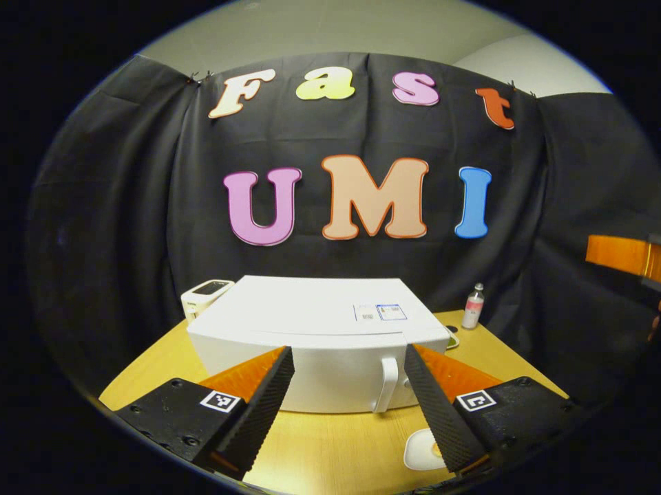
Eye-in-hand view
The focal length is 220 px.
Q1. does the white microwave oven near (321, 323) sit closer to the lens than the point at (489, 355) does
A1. Yep.

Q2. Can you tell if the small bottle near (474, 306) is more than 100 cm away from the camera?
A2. Nope.

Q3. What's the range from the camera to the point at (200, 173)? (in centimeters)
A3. Around 71.5 cm.

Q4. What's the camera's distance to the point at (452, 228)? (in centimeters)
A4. I'd estimate 66.8 cm.

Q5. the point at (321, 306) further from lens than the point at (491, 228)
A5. Nope.

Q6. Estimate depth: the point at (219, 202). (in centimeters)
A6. It's 72.5 cm away.

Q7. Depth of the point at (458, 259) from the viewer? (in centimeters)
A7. About 69.0 cm.

